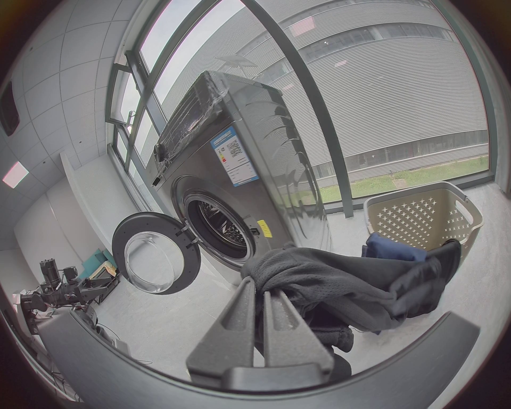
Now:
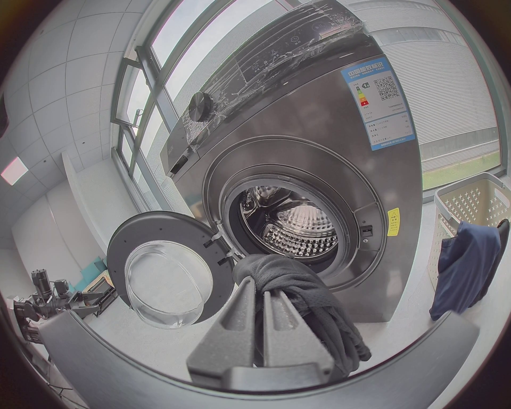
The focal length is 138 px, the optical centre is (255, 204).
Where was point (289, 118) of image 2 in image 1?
[196, 167]
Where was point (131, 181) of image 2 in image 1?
[127, 175]
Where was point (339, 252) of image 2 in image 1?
[247, 244]
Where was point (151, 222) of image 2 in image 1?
[141, 219]
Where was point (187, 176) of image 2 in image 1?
[162, 189]
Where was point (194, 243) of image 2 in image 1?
[170, 233]
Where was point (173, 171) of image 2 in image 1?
[154, 184]
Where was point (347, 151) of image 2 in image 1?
[225, 186]
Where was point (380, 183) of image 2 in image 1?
[247, 205]
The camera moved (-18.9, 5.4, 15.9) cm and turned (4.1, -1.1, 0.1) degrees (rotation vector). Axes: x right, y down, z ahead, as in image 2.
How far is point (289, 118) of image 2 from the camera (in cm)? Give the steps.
Match in image 1: (196, 167)
Lens distortion: too large to triangulate
Estimated depth ≈ 17.5 cm
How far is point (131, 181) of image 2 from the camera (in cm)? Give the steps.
Match in image 1: (127, 175)
Lens distortion: too large to triangulate
Estimated depth ≈ 283.4 cm
